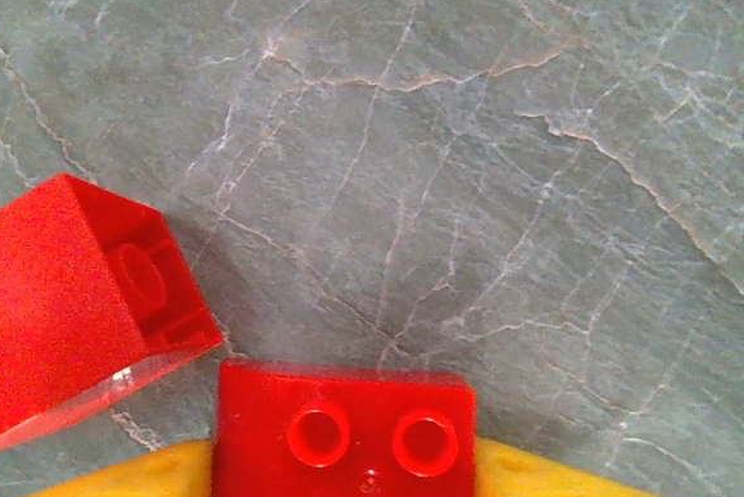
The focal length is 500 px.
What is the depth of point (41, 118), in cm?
11.3
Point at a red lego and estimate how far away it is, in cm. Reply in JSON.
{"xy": [343, 466], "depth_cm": 7.8}
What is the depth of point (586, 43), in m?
0.098
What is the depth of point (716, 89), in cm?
9.4
